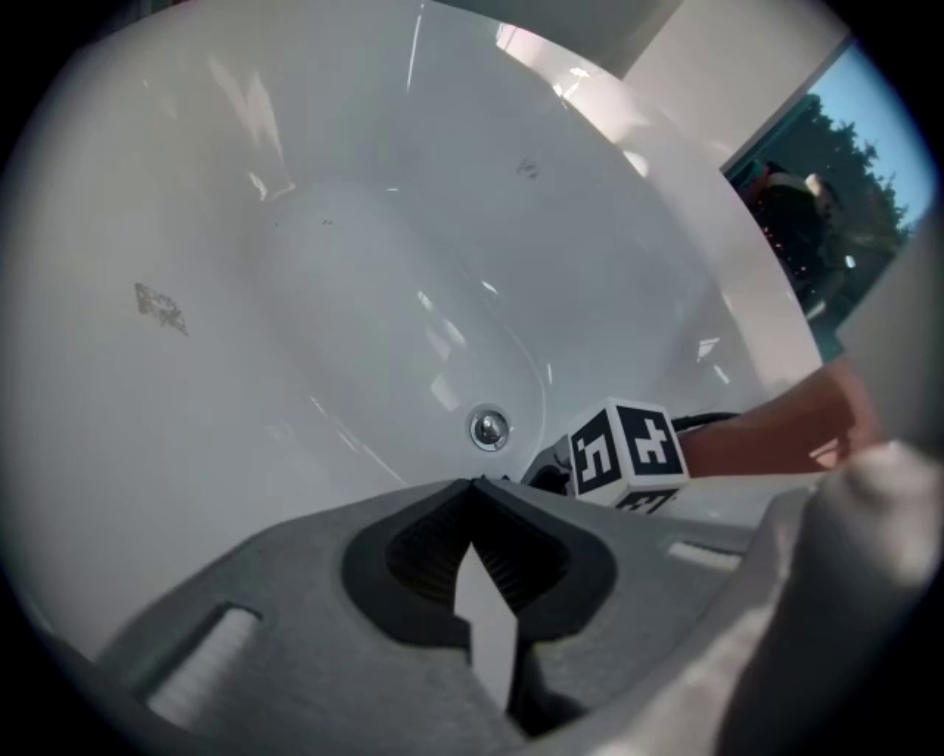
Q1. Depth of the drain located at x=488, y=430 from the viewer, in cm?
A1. 36.9

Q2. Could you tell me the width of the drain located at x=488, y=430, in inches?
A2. 2.7

